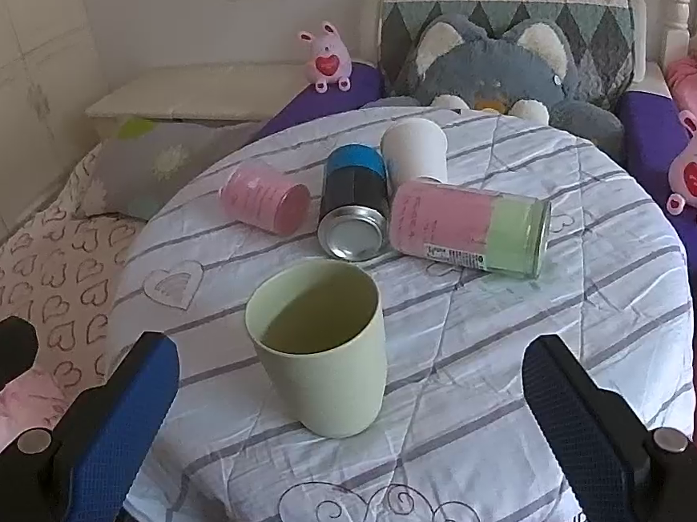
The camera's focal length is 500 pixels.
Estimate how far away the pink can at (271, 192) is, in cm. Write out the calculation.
Physical size ~ 5.9 cm
Opposite edges: (256, 228), (280, 172)
Apparent size = sqrt((280 - 256)**2 + (228 - 172)**2) = 61 px
Distance from the camera = focal length * physical size / apparent size = 500 * 5.9 / 61 = 48.4 cm
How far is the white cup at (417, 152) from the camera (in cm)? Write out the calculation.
Physical size ~ 6.6 cm
Opposite edges: (384, 160), (447, 146)
Apparent size = sqrt((447 - 384)**2 + (160 - 146)**2) = 65 px
Distance from the camera = focal length * physical size / apparent size = 500 * 6.6 / 65 = 50.8 cm
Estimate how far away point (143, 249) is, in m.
0.496
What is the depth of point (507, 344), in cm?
34.3
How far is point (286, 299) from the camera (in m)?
0.298
